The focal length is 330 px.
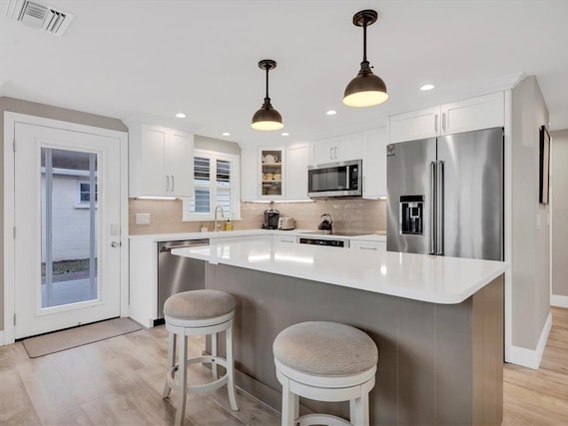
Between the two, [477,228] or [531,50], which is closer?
[531,50]

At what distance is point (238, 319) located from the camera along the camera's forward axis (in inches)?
90.6

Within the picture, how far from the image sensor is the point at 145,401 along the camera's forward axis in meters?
2.13

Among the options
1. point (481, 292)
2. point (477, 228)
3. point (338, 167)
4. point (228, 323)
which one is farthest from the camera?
point (338, 167)

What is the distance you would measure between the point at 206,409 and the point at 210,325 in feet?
1.96

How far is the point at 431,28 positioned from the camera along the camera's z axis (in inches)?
79.5

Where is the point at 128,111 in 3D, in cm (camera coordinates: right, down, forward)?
(-171, -111, 352)

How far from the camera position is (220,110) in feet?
11.6

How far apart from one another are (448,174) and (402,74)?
100 centimetres

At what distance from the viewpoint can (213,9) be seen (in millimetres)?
1797

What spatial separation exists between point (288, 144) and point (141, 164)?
7.23ft

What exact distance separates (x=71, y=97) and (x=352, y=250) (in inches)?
118

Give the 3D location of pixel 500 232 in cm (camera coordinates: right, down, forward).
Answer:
(180, 17, 280)

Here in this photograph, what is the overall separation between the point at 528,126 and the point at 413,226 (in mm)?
1230

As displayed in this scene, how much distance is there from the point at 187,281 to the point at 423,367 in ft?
9.53

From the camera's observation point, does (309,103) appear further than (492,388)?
Yes

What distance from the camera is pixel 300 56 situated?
2.34 m

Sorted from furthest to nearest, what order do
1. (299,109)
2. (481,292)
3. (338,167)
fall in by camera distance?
(338,167) > (299,109) > (481,292)

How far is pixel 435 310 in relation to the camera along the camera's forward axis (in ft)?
4.74

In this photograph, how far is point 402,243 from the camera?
3.32 m

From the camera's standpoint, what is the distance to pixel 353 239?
3.96 metres

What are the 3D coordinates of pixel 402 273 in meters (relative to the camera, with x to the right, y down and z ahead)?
(0.52, 0.27, 1.46)

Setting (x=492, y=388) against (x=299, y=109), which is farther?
(x=299, y=109)
